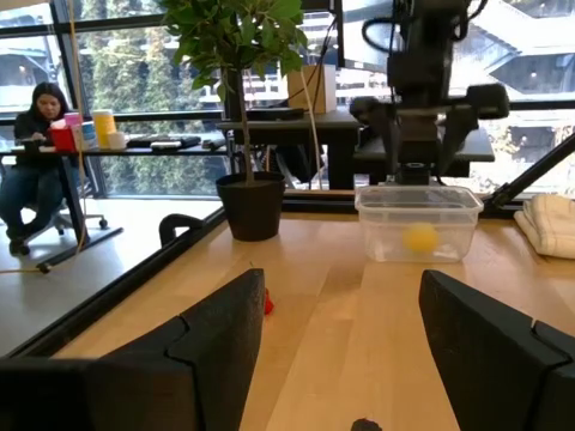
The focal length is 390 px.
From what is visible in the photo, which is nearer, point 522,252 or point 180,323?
point 180,323

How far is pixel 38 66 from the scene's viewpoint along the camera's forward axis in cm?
331.2

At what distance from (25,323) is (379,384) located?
196.5 centimetres

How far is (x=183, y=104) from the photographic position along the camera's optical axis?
3.158 meters

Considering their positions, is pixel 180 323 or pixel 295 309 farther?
pixel 295 309

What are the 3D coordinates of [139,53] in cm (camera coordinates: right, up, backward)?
(-115.5, 127.3, -310.7)

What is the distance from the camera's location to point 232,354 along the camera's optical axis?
7.8cm

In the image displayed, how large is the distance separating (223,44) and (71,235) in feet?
8.673

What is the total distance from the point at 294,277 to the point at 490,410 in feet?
1.497

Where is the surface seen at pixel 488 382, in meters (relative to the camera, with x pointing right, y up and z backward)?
(0.038, -0.032, -0.071)

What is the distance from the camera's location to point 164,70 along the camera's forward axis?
3.109 metres

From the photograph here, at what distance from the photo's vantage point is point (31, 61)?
330.9cm

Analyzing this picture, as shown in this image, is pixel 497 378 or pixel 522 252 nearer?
pixel 497 378

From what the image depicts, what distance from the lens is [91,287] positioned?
2086 mm

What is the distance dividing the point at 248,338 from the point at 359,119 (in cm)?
46.4

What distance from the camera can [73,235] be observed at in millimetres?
2784

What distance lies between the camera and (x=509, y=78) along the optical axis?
2.501 metres

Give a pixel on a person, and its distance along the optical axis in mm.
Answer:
(24,189), 2315 mm
